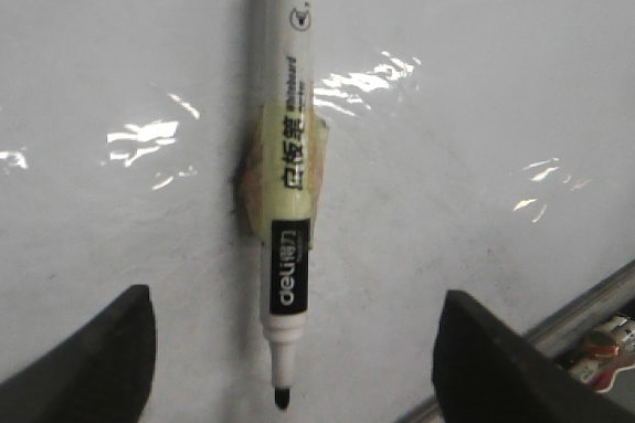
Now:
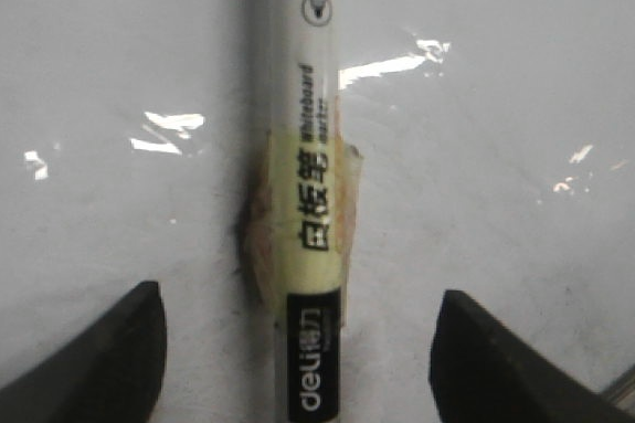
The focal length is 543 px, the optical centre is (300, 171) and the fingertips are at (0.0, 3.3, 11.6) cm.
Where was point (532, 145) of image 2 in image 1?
[462, 135]
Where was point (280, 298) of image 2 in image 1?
[266, 224]
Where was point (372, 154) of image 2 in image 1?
[337, 130]
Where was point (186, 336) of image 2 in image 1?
[194, 256]
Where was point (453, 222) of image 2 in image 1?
[398, 188]
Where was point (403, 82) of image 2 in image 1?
[364, 79]
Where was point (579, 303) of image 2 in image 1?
[498, 262]
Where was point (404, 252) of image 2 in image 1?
[359, 208]
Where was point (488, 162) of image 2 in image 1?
[427, 145]
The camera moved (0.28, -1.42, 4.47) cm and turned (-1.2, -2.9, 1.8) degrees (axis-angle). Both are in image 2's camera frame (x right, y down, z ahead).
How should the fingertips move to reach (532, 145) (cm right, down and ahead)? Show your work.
Match in image 1: (462, 135)
Lens distortion: small
Without the rotation = (462, 135) rotated by (1.2, 2.9, -1.8) degrees = (491, 117)
Shift in x = 491 - 532 = -41 px
Pixels from centre = 491 - 300 = 191 px
Depth = (focal length · move right - pixels from centre · move ahead) / shift = (543 · 0.28 - 191 · 4.47) / (-41) = (152.04 - 853.77) / (-41) = -701.73 / (-41) = 17.1 cm
Right of the camera = (x - centre x) · depth / focal length = (532 - 300) · 17.1 / 543 = 7.3 cm
Down from the camera = (y - centre y) · depth / focal length = (145 - 171) · 17.1 / 543 = -0.8 cm
From the fingertips = (right, down, depth) - fingertips = (7.3, -0.8, 17.1) - (0.0, 3.3, 11.6) = (7.3, -4.1, 5.5) cm
Between the fingers? no
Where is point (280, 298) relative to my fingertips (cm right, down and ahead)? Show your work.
Match in image 1: (266, 224)
Lens distortion: small
Without the rotation = (266, 224) rotated by (1.2, 2.9, -1.8) degrees = (295, 213)
Shift in y = 213 - 298 = -85 px
Pixels from centre = 213 - 171 = 42 px
Depth = (focal length · move down - pixels from centre · move ahead) / shift = (543 · (-1.42) - 42 · 4.47) / (-85) = (-771.06 - 187.74) / (-85) = -958.8 / (-85) = 11.3 cm
Right of the camera = (x - centre x) · depth / focal length = (280 - 300) · 11.3 / 543 = -0.4 cm
Down from the camera = (y - centre y) · depth / focal length = (298 - 171) · 11.3 / 543 = 2.6 cm
From the fingertips = (right, down, depth) - fingertips = (-0.4, 2.6, 11.3) - (0.0, 3.3, 11.6) = (-0.4, -0.7, -0.3) cm
Between the fingers? yes
